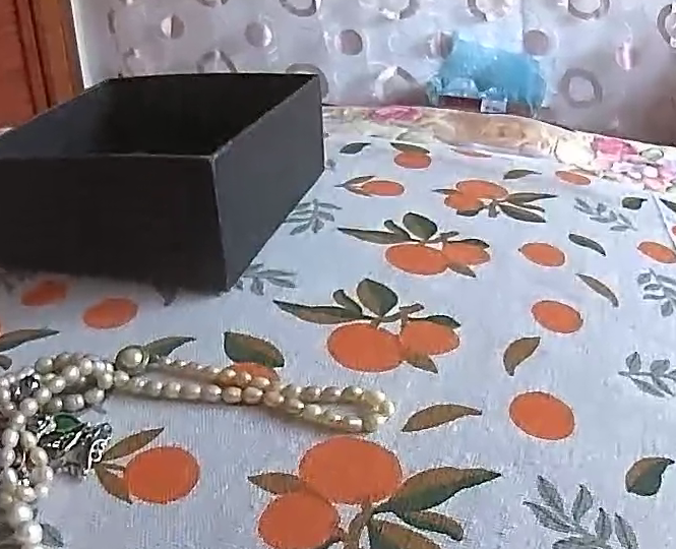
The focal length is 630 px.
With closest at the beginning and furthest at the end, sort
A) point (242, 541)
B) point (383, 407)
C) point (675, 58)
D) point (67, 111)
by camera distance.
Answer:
point (242, 541)
point (383, 407)
point (67, 111)
point (675, 58)

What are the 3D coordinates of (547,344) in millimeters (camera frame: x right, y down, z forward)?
(75, 22, 215)

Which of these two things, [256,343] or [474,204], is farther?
[474,204]

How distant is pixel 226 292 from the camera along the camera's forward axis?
0.24 meters

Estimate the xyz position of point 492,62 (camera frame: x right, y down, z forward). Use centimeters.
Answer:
(52.4, -72.5, 198.1)

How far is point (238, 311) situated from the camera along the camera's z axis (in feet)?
0.75

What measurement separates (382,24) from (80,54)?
116.9 centimetres

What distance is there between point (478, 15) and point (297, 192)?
1932 mm

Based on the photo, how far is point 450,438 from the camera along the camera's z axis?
6.89 inches

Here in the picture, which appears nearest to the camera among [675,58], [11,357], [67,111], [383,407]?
[383,407]

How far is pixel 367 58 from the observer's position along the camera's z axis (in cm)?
209.9

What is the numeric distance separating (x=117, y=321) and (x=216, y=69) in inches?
85.26

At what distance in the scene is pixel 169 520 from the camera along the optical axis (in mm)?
149

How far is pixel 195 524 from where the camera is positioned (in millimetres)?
148

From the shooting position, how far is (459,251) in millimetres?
269

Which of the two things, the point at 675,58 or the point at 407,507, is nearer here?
the point at 407,507

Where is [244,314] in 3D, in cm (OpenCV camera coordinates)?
(-3.4, 1.4, 22.7)

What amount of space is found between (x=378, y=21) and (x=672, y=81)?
3.271 feet

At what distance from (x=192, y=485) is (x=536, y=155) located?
1232 millimetres

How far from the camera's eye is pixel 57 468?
16.2cm

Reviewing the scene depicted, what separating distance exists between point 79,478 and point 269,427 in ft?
0.19

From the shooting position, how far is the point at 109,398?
189 millimetres

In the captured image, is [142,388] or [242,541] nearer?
[242,541]
